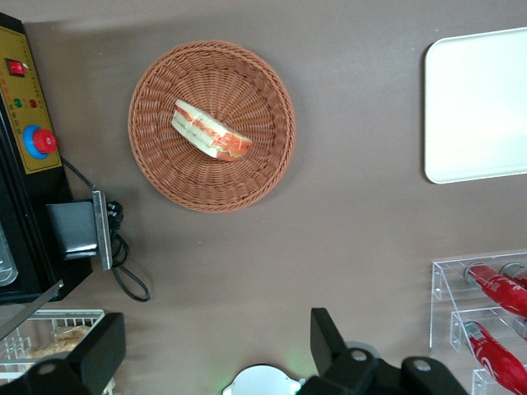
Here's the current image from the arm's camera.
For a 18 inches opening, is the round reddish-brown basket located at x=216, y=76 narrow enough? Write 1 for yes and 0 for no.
1
